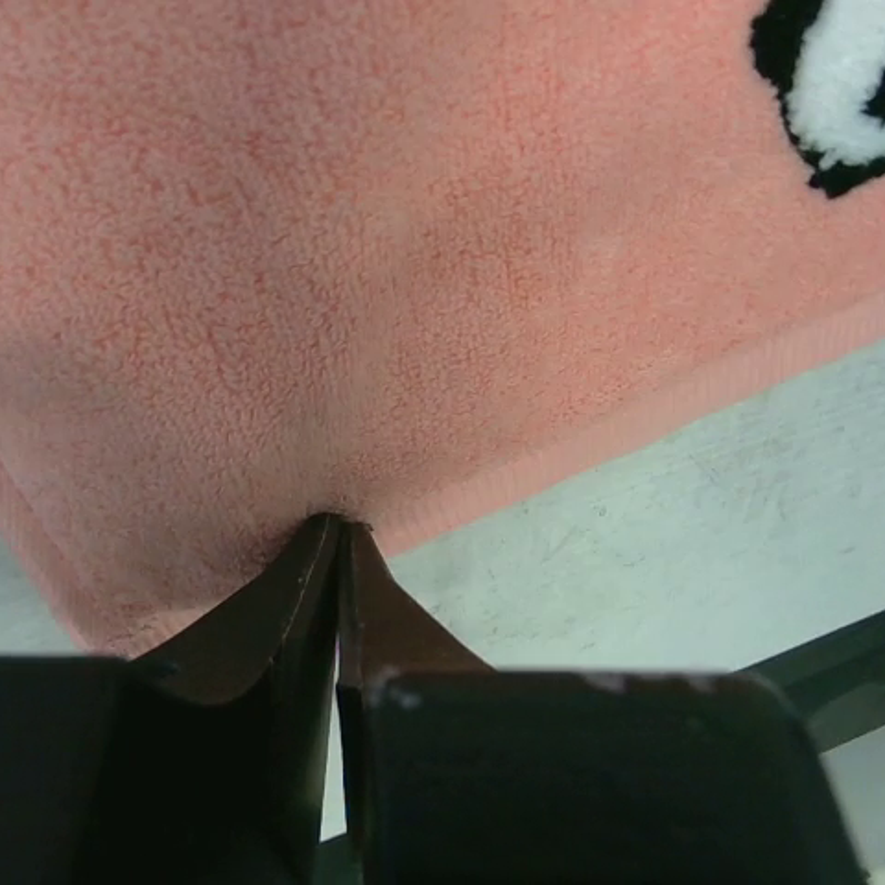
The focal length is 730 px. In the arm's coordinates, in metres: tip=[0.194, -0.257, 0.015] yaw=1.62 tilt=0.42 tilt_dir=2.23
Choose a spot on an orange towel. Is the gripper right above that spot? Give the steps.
Orange towel: at (200, 275)
Going straight down, the gripper lands at: (333, 527)
Gap right in the image ≈ -0.020 m
Gap up in the image ≈ 0.060 m
Image right, in the arm's axes = (cos(yaw), sin(yaw)) = (cos(1.62), sin(1.62)) = (-0.049, 0.999)
Image up, in the arm's axes = (-sin(yaw), cos(yaw)) = (-0.999, -0.049)
Move = gap right × image right + gap up × image up = -0.020 × (-0.049, 0.999) + 0.060 × (-0.999, -0.049) = (-0.059, -0.023) m
Goal = tip + move = (0.194, -0.257) + (-0.059, -0.023) = (0.135, -0.280) m
Length of the move = √((-0.059)² + (-0.023)²) = 0.063 m
Lined up (within 0.02 m)? 0.063 ≥ 0.02, so no
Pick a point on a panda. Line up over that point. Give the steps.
Panda: at (858, 72)
Going straight down, the gripper lands at: (333, 527)
Gap right in the image ≈ 0.091 m
Gap up in the image ≈ 0.082 m
Image right, in the arm's axes = (cos(yaw), sin(yaw)) = (cos(1.62), sin(1.62)) = (-0.049, 0.999)
Image up, in the arm's axes = (-sin(yaw), cos(yaw)) = (-0.999, -0.049)
Move = gap right × image right + gap up × image up = 0.091 × (-0.049, 0.999) + 0.082 × (-0.999, -0.049) = (-0.086, 0.087) m
Goal = tip + move = (0.194, -0.257) + (-0.086, 0.087) = (0.108, -0.170) m
Length of the move = √((-0.086)² + 0.087²) = 0.122 m
Lined up before moving (within 0.02 m)? 0.122 ≥ 0.02, so no
